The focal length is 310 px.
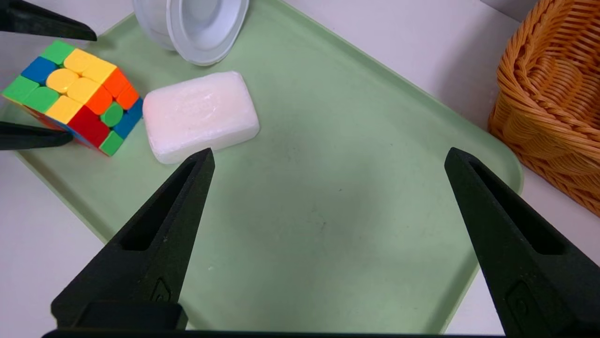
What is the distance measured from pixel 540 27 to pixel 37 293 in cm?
40.3

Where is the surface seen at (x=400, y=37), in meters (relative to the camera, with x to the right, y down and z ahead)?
(0.103, -0.141, 0.319)

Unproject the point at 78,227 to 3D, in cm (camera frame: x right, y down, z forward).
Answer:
(-17.2, 4.4, 23.2)

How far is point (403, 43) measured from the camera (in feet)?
1.037

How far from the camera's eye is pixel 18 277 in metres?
0.218

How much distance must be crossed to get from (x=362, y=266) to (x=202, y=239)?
0.405 ft

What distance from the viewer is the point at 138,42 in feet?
0.972

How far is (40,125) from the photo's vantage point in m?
0.257

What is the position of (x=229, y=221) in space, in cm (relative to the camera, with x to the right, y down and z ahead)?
(-5.7, 4.0, 23.8)

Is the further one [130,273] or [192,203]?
[192,203]

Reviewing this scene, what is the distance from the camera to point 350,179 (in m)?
0.256

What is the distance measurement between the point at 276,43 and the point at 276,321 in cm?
25.1

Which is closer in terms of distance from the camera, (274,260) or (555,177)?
(274,260)

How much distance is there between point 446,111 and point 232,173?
0.653 feet

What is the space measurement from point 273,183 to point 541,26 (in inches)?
8.89

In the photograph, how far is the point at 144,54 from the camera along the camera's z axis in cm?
29.1

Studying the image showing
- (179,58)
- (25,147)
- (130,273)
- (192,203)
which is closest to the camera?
(130,273)

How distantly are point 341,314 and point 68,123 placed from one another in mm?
229

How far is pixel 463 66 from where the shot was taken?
30.8 cm

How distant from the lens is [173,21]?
221 millimetres

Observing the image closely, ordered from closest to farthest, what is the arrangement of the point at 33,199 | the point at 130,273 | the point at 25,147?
the point at 130,273 < the point at 25,147 < the point at 33,199

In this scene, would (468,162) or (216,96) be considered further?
(216,96)

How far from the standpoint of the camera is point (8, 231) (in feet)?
0.751
